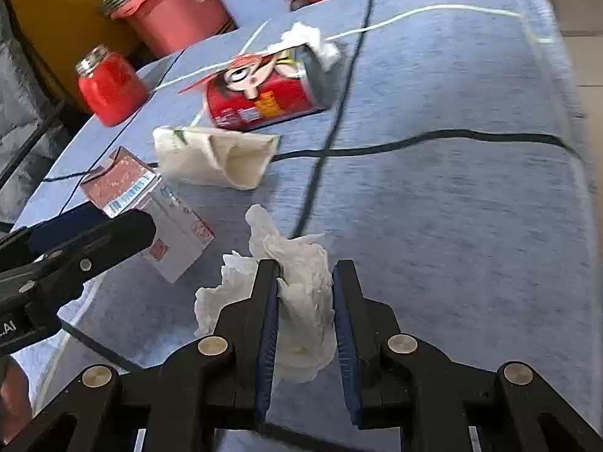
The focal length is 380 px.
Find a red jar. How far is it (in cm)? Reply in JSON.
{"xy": [114, 94], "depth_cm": 46.2}
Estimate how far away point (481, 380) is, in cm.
6.5
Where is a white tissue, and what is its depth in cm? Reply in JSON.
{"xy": [306, 336], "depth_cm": 11.1}
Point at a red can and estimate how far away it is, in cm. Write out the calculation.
Position in the image: (261, 88)
Endpoints: (205, 103), (323, 71)
Size in the image = √((323 − 205)² + (103 − 71)²) = 122 px
True size ≈ 9.3 cm
Distance from the camera = focal length × true size / size in the image = 380 × 9.3 / 122 = 29.0 cm
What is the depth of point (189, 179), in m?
0.259
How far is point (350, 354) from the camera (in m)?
0.077
